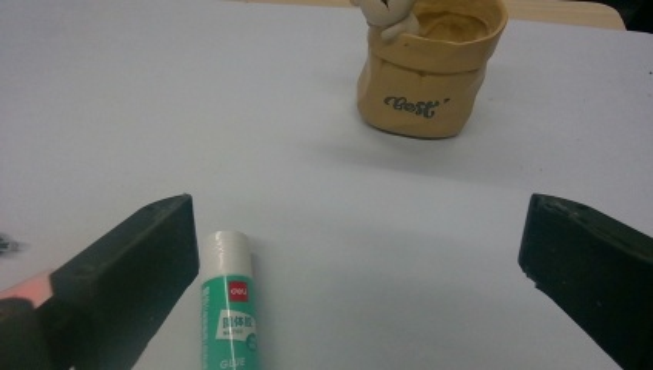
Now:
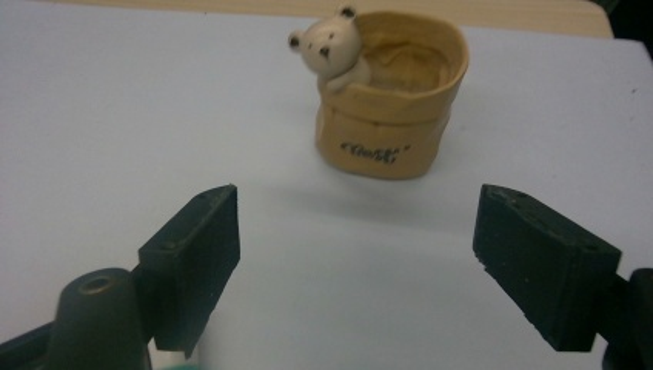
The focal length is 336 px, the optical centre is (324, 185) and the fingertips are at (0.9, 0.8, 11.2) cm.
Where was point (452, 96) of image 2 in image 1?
[491, 51]
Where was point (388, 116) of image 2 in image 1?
[434, 65]
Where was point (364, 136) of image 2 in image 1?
[408, 88]
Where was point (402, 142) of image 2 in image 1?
[443, 94]
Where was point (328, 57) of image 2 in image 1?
[388, 4]
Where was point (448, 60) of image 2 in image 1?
[486, 24]
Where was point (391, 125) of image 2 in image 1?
[436, 75]
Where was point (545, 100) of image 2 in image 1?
[567, 78]
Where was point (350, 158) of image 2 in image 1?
[392, 113]
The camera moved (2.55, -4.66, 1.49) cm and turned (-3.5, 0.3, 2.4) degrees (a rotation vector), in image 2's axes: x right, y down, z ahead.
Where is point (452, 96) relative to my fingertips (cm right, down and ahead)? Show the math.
Same point in image 1: (491, 51)
Lens distortion: small
Corrected for the turn = (491, 51) rotated by (3.5, -0.3, -2.4) degrees = (487, 20)
Shift in y = 20 - 96 = -76 px
Pixels from centre = 20 - 185 = -165 px
Depth = (focal length * move down - pixels from centre * move ahead) / shift = (336 * (-4.66) - (-165) * 1.49) / (-76) = (-1565.76 - (-245.85)) / (-76) = -1319.91 / (-76) = 17.4 cm
Right of the camera = (x - centre x) * depth / focal length = (452 - 324) * 17.4 / 336 = 6.6 cm
Down from the camera = (y - centre y) * depth / focal length = (96 - 185) * 17.4 / 336 = -4.6 cm
Offset = (right, down, depth) - fingertips = (6.6, -4.6, 17.4) - (0.9, 0.8, 11.2) = (5.7, -5.4, 6.2) cm
If I closed now, would that point be between the fingertips? no
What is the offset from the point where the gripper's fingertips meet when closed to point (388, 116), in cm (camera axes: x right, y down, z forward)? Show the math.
Same point in image 1: (434, 65)
Lens distortion: small
Corrected for the turn = (434, 65) rotated by (3.5, -0.3, -2.4) degrees = (429, 37)
Shift in y = 37 - 116 = -79 px
Pixels from centre = 37 - 185 = -148 px
Depth = (focal length * move down - pixels from centre * move ahead) / shift = (336 * (-4.66) - (-148) * 1.49) / (-79) = (-1565.76 - (-220.52)) / (-79) = -1345.24 / (-79) = 17.0 cm
Right of the camera = (x - centre x) * depth / focal length = (388 - 324) * 17.0 / 336 = 3.2 cm
Down from the camera = (y - centre y) * depth / focal length = (116 - 185) * 17.0 / 336 = -3.5 cm
Offset = (right, down, depth) - fingertips = (3.2, -3.5, 17.0) - (0.9, 0.8, 11.2) = (2.3, -4.3, 5.8) cm
If I closed now, would that point be between the fingertips? no
